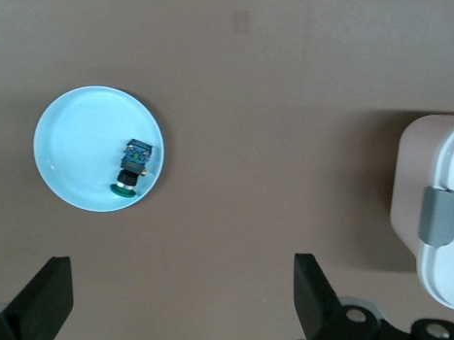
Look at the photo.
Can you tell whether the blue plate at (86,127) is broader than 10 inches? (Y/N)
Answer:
N
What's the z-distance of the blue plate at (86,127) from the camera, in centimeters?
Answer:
54.3 centimeters
